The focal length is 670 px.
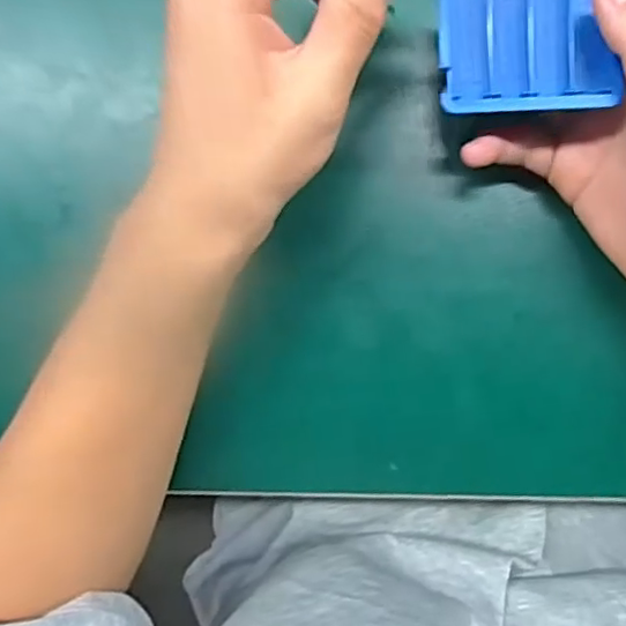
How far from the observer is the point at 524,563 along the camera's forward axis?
1.275 ft

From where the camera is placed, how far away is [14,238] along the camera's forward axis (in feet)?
1.172

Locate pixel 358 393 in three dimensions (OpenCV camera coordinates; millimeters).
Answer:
(27, 40, 333)

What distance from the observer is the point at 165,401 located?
29.5 cm

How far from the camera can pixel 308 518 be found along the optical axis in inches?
17.11

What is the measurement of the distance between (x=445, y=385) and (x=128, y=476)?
0.478ft

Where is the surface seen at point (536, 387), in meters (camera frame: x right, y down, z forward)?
(0.113, 0.037, 0.314)

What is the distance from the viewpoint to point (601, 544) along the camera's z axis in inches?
16.85

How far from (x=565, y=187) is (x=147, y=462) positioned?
0.220 meters

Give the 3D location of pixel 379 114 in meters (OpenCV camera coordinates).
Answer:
(0.036, -0.095, 0.325)

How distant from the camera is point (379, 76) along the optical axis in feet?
1.062

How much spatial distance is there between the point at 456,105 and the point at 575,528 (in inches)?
12.13

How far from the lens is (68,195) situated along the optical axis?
0.353 meters

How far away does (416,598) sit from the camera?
32.6cm

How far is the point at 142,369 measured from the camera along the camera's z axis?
272 mm

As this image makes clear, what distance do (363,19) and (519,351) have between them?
17.0cm

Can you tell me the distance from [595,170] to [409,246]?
95 millimetres
